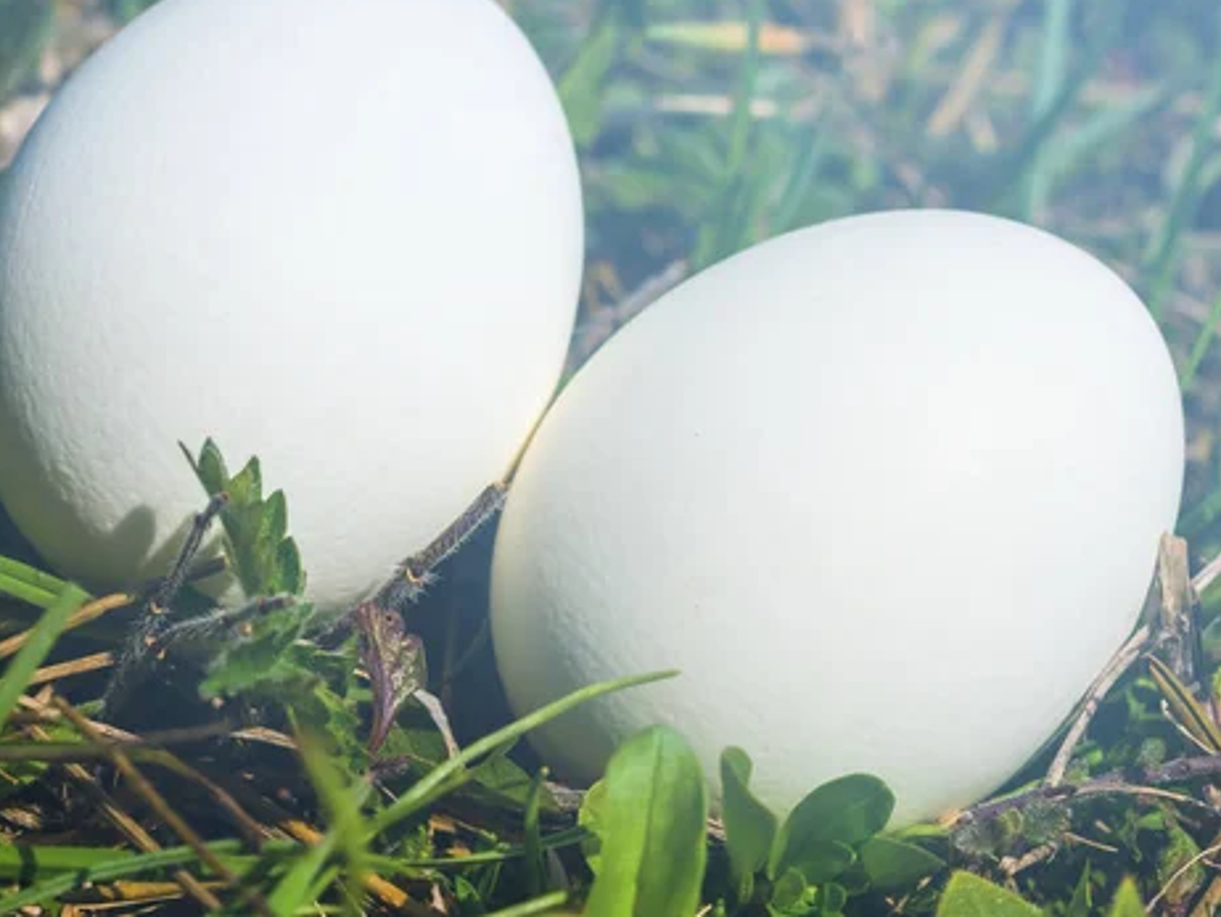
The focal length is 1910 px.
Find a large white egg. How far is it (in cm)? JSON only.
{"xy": [847, 508], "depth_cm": 13.2}
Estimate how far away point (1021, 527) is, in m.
0.133
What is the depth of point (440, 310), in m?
0.139
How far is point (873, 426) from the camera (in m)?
0.133
